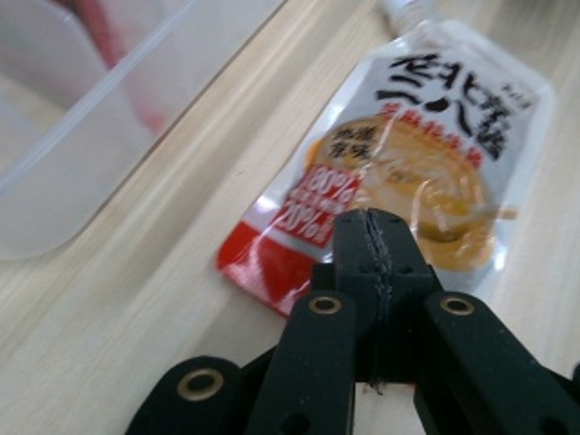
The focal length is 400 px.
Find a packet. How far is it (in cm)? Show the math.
Location: (417, 149)
Edge pixels: (311, 128), (504, 257)
Apparent size = √((504 − 311)² + (257 − 128)²) = 232 px
True size ≈ 9.4 cm
Distance = focal length × true size / apparent size = 400 × 9.4 / 232 = 16.2 cm
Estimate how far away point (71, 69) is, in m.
0.13
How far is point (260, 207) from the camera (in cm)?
14.5
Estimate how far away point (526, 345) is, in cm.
14.5
